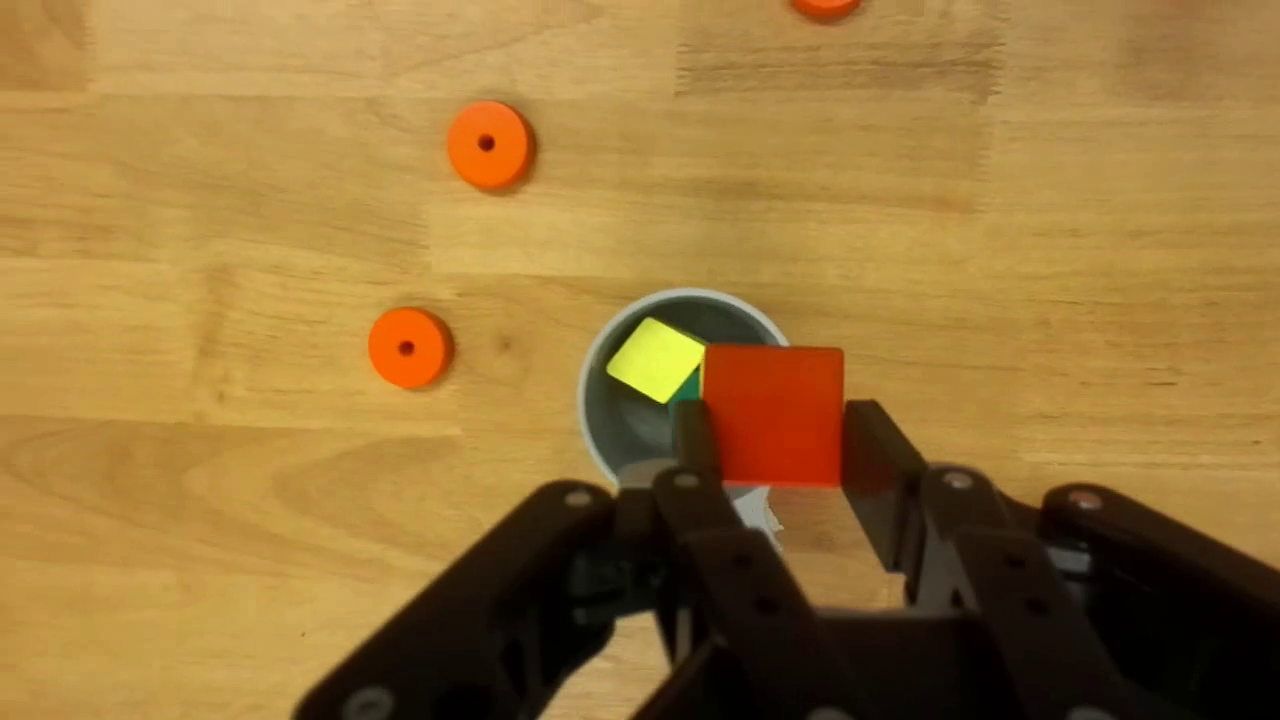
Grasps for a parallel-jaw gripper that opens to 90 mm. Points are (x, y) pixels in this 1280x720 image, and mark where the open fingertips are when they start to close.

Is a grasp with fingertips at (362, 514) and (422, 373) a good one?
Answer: No

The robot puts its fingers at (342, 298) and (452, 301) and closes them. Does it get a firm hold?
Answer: No

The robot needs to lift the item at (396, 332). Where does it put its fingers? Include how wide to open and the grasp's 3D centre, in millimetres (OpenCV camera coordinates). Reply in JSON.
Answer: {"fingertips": [[394, 282], [434, 404]], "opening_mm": 59, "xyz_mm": [-105, -9, 338]}

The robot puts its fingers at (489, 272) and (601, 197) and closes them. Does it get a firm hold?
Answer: No

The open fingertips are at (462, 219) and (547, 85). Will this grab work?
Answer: Yes

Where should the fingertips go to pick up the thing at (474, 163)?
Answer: [[465, 206], [524, 85]]

